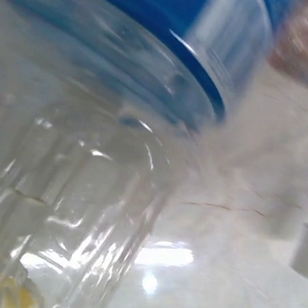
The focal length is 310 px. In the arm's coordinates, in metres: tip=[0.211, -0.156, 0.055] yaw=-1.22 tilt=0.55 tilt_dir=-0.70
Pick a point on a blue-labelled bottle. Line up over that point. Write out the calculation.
Blue-labelled bottle: at (181, 28)
Where the gripper would land: (128, 244)
Error right in the picture ≈ 0.020 m
Error up in the picture ≈ 0.081 m
Picture right, in the arm's axes = (cos(yaw), sin(yaw)) = (cos(-1.22), sin(-1.22)) = (0.344, -0.939)
Picture up, in the arm's axes = (-sin(yaw), cos(yaw)) = (0.939, 0.344)
Move = error right * picture right + error up * picture up = 0.020 * (0.344, -0.939) + 0.081 * (0.939, 0.344) = (0.083, 0.009) m
Target = tip + move = (0.211, -0.156) + (0.083, 0.009) = (0.294, -0.147) m
Distance to move = sqrt(0.083^2 + 0.009^2) = 0.083 m
Lined up already (within 0.02 m)? 0.083 >= 0.02, so no
